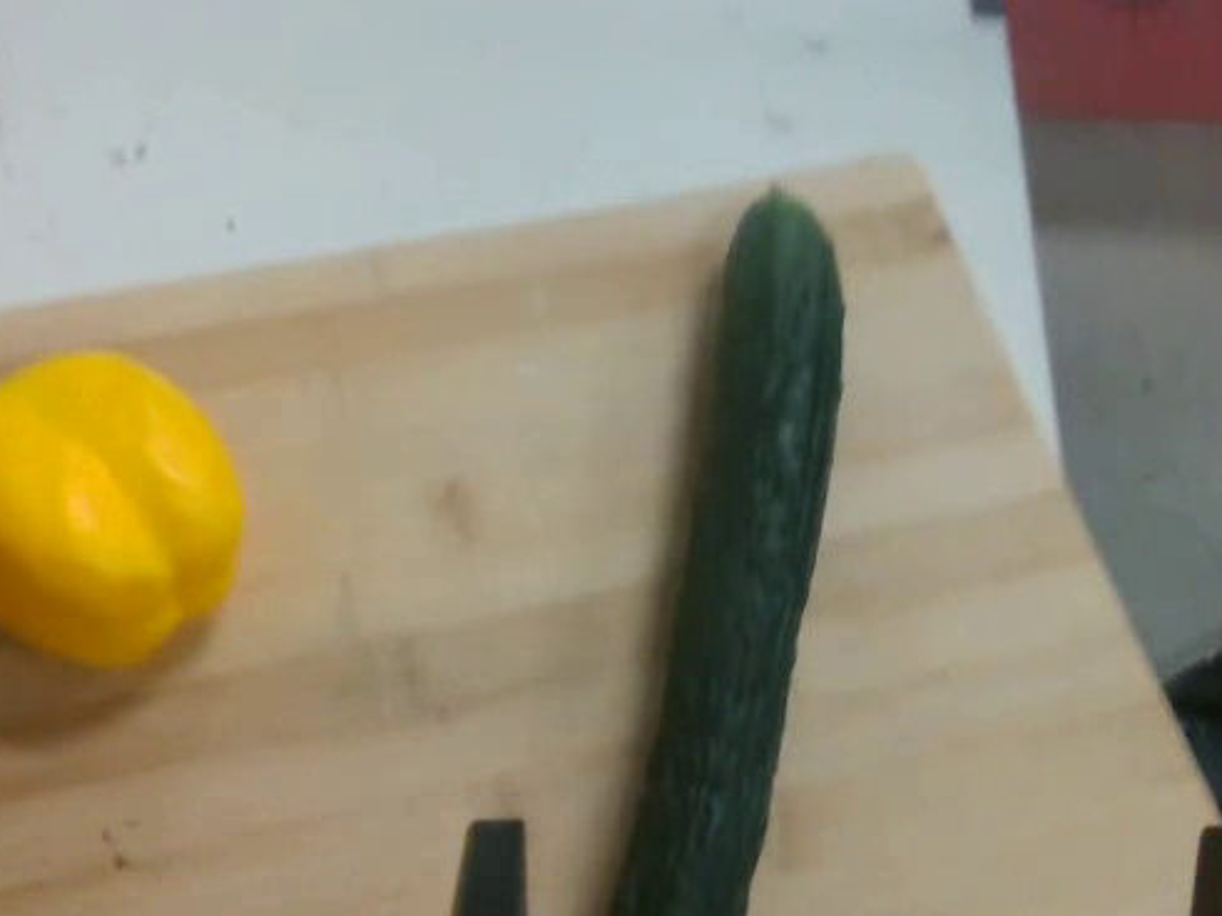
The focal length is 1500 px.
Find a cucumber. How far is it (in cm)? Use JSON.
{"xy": [680, 897], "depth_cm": 37.6}
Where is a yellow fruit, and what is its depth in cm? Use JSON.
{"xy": [78, 484], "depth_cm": 38.3}
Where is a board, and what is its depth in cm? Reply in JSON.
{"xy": [454, 416], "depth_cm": 46.6}
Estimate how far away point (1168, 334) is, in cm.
103.5
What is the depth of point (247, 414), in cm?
46.2
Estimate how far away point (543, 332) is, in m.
0.48
